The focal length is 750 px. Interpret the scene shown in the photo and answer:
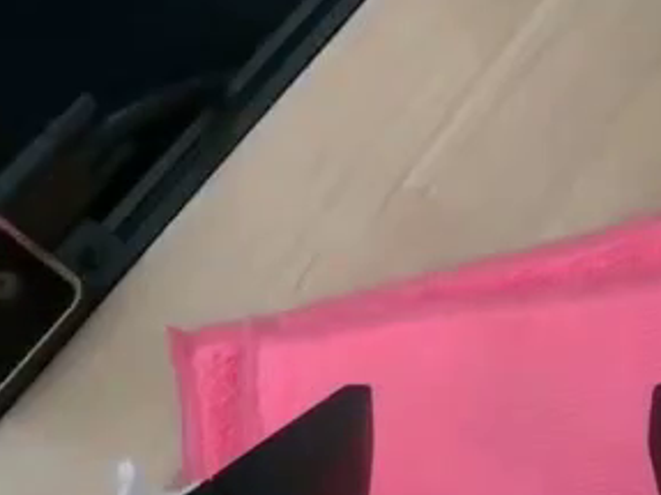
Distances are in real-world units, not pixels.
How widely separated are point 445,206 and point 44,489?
134mm

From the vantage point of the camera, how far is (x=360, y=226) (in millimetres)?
224

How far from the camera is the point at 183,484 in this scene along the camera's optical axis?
0.200m

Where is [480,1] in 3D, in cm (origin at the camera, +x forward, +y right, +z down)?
(25.4, 5.2, -8.4)

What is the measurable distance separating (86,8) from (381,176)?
0.463m

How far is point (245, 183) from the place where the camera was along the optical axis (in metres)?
0.244

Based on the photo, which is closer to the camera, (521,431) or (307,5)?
(521,431)

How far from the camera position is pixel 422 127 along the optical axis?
0.235 metres

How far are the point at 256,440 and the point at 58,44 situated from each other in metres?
0.483

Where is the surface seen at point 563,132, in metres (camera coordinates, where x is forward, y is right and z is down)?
(0.220, 0.070, -0.035)

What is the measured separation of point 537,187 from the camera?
21.3 cm

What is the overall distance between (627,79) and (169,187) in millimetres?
148

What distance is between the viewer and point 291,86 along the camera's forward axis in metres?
0.259

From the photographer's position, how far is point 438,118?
0.771ft

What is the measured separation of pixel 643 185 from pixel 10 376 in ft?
0.602

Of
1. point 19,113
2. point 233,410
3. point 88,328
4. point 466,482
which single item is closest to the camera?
point 466,482

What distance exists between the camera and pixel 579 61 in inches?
9.10

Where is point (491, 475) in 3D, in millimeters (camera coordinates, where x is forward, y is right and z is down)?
(177, 39, 56)

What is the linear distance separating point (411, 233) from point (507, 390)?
56 mm

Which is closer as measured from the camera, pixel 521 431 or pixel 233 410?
pixel 521 431

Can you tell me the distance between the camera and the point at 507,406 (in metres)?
0.184

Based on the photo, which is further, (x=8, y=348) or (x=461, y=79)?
(x=461, y=79)

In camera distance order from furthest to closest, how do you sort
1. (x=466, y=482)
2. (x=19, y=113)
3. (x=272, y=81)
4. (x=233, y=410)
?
(x=19, y=113)
(x=272, y=81)
(x=233, y=410)
(x=466, y=482)
